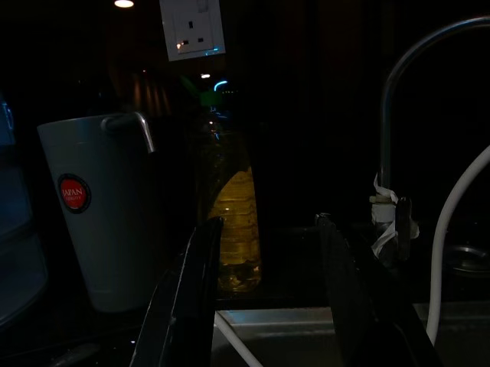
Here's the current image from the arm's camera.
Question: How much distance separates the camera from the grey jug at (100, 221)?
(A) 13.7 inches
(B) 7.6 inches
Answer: (A)

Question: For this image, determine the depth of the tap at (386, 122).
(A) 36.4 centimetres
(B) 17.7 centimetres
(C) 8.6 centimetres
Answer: (A)

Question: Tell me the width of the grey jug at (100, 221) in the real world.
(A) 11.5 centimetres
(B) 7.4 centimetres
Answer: (A)

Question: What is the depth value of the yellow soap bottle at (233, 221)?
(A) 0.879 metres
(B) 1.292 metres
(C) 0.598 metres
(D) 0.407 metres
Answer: (D)

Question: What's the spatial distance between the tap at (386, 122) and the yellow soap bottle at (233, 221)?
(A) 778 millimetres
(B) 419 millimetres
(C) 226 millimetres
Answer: (C)

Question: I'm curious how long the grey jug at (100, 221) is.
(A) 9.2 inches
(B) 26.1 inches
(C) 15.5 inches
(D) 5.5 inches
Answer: (A)

